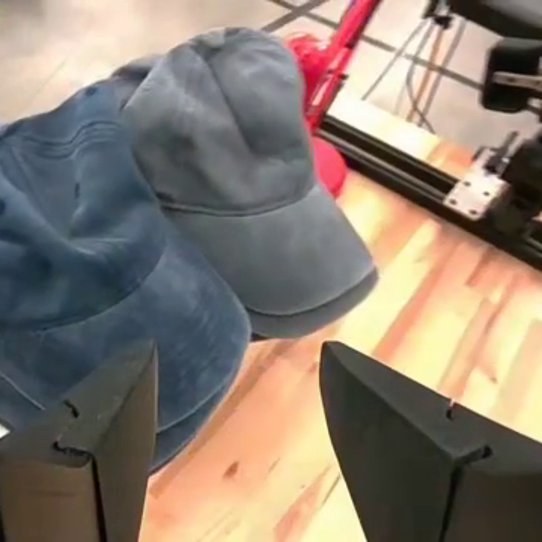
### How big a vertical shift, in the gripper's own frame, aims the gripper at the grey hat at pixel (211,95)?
You need 5.8 cm up.

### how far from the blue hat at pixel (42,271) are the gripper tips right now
Roughly 16.7 cm.

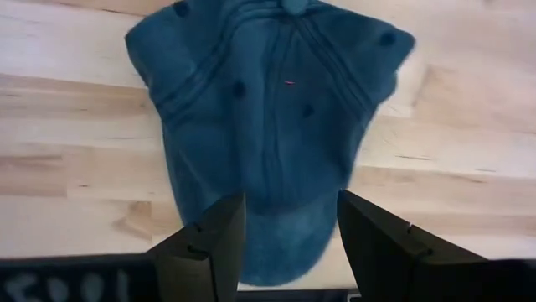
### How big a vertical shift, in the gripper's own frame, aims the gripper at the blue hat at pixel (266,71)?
You need 4.5 cm up.

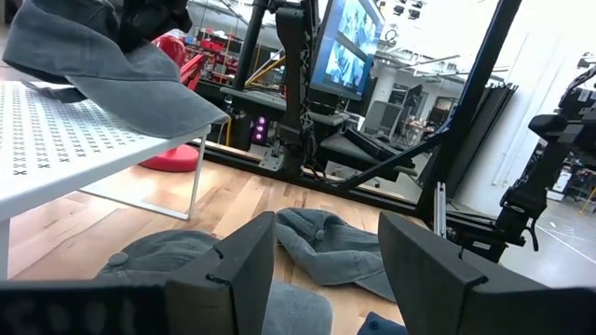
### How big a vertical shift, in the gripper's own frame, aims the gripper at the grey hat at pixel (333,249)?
You need 22.3 cm down.

